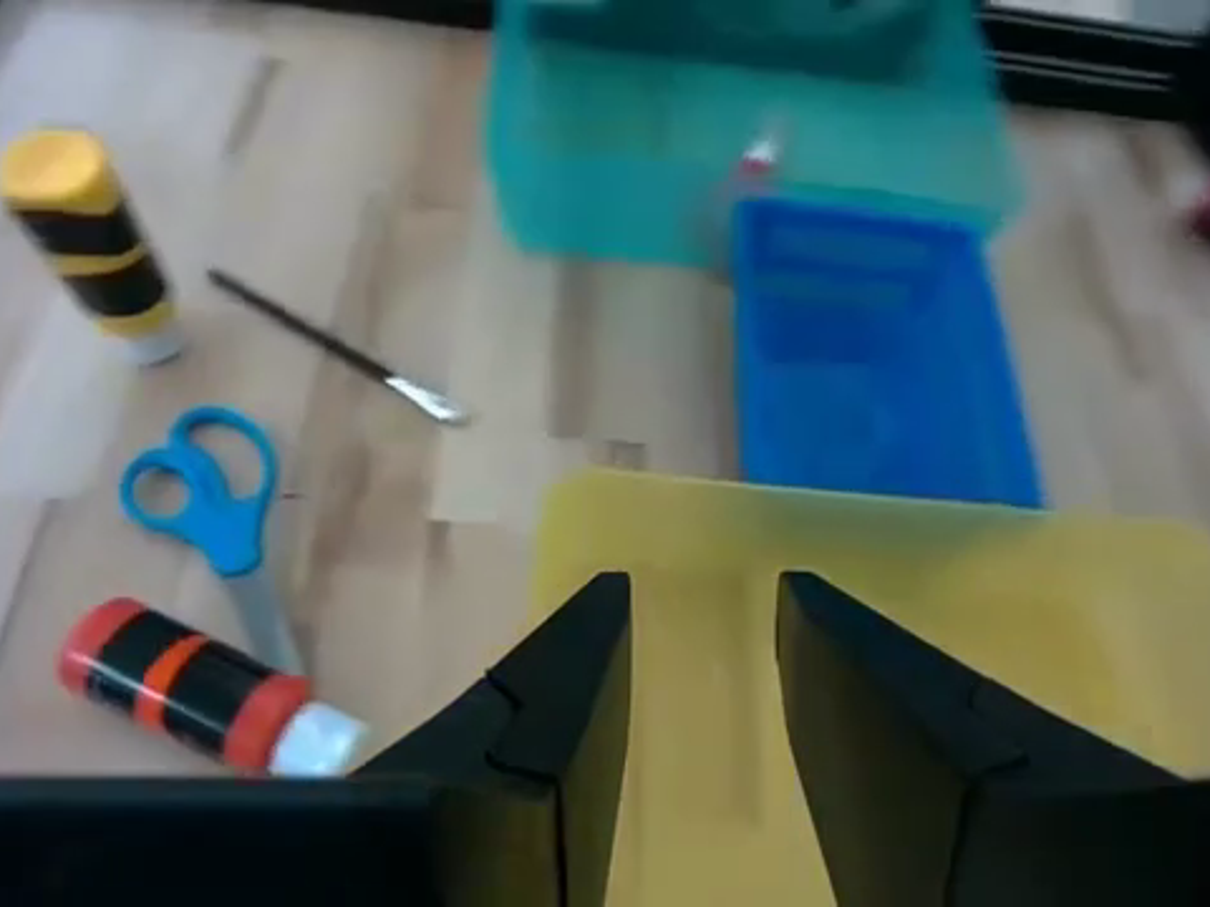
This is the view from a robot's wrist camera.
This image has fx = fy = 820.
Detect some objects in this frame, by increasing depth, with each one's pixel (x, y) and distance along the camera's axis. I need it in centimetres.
red black striped bottle: [127, 656], 26.0 cm
blue scissors: [225, 530], 31.0 cm
black paintbrush: [437, 406], 35.5 cm
blue plastic bin: [873, 356], 40.5 cm
teal plastic bin: [618, 129], 46.0 cm

